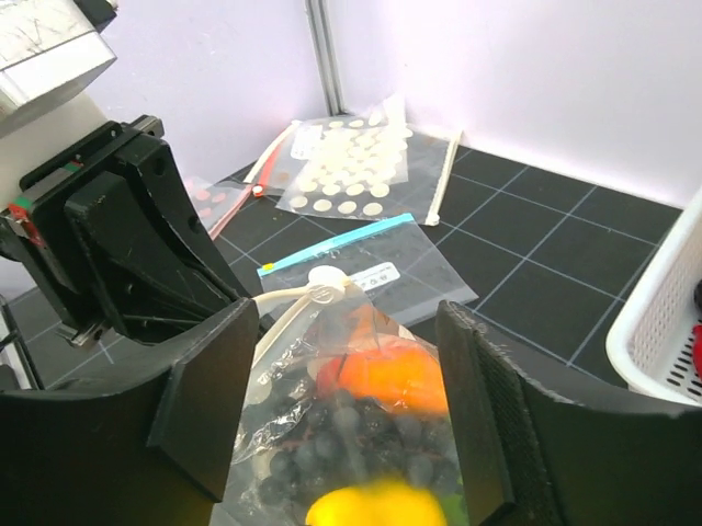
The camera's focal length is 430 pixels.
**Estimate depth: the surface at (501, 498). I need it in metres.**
0.085

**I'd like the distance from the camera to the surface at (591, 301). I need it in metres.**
0.462

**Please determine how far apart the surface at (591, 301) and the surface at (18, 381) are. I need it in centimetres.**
66.4

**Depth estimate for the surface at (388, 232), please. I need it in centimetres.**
59.8

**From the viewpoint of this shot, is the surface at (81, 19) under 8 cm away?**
nope

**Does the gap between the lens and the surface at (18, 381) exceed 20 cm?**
yep

